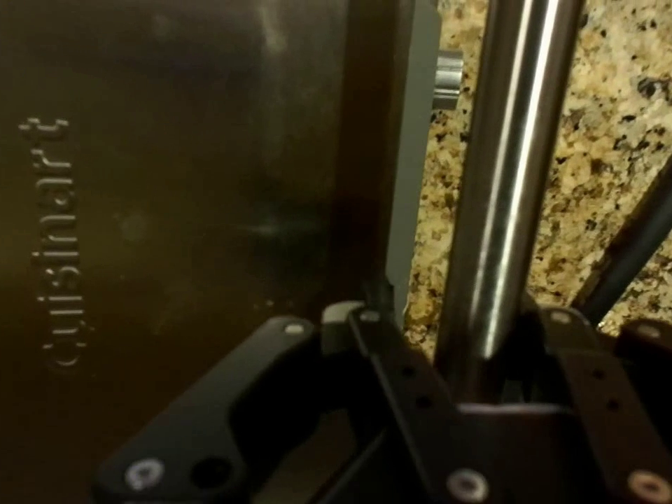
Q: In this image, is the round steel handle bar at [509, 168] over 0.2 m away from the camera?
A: Nope.
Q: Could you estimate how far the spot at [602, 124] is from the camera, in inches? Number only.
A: 13.1
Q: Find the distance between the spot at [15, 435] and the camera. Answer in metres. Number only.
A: 0.174
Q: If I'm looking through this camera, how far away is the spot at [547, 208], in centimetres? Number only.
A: 35.0
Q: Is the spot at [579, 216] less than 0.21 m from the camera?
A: Nope.
